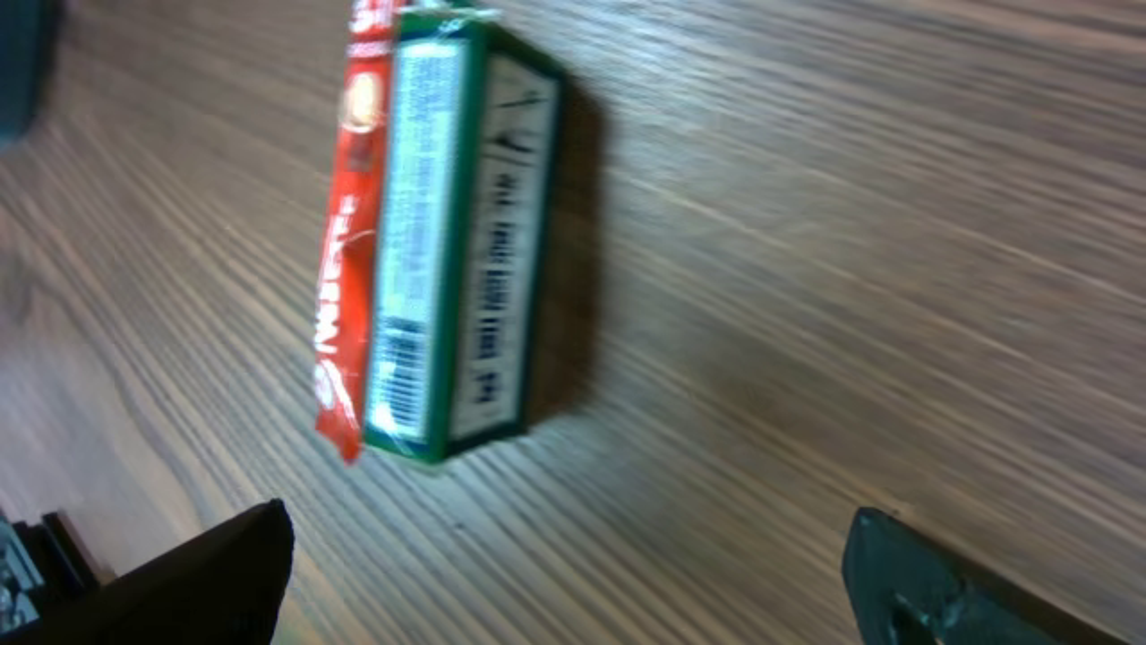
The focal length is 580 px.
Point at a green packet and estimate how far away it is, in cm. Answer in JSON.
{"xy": [478, 83], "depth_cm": 11.5}
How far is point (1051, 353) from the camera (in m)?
0.095
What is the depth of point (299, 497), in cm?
20.7
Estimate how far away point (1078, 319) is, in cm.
9.3
